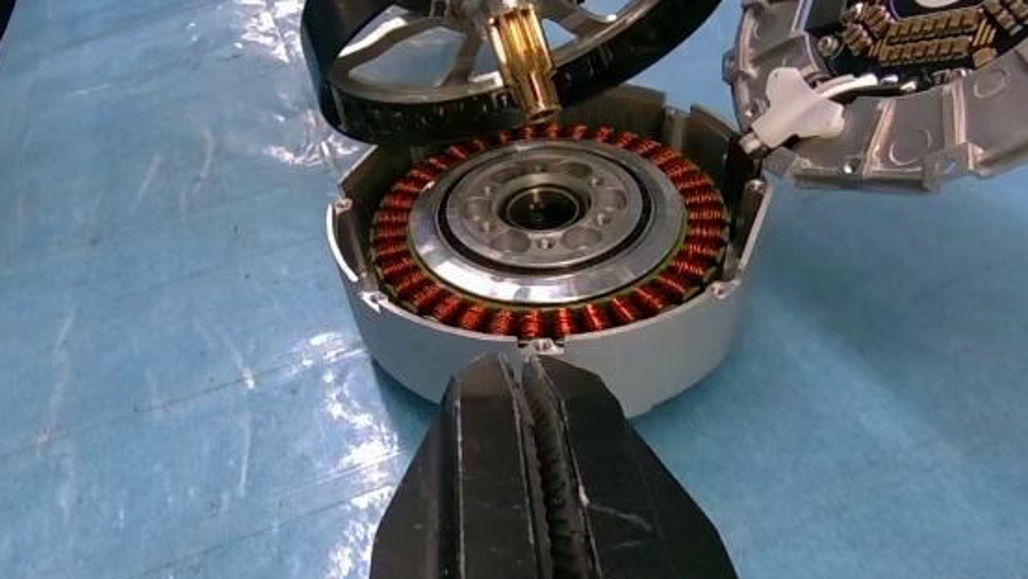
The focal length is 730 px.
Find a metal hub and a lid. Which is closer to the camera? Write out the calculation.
Metal hub: pixel (546, 219), depth ≈ 17.2 cm
Lid: pixel (876, 67), depth ≈ 14.1 cm
Compare the depths: 14.1 < 17.2
Answer: lid
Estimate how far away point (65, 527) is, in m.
0.164
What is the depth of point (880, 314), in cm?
17.7
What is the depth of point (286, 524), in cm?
15.8
